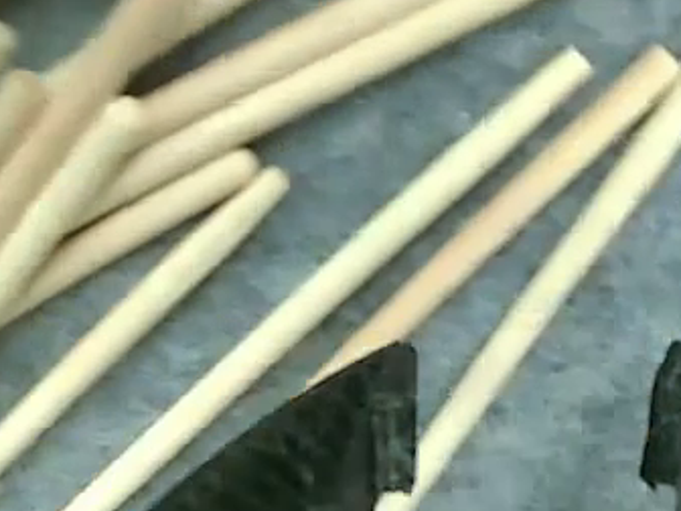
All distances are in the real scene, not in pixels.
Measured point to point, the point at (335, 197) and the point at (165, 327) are 3 cm apart.
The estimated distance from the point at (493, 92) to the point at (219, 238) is 4 cm.
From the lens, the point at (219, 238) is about 13 cm away.
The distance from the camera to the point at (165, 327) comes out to 14 cm.
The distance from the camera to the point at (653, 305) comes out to 13 cm.
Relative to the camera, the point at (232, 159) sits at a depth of 13 cm.
